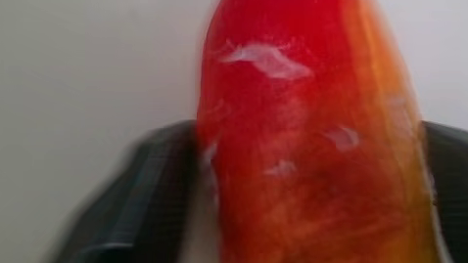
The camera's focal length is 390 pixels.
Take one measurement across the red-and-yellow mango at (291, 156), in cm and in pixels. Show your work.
True span ≈ 4.3 cm
Opposite edges: (213, 168), (421, 138)
Apparent span = √((421 − 213)² + (168 − 138)²) = 210 px
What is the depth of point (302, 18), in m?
0.08
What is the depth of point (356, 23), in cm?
8.1
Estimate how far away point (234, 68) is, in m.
0.08
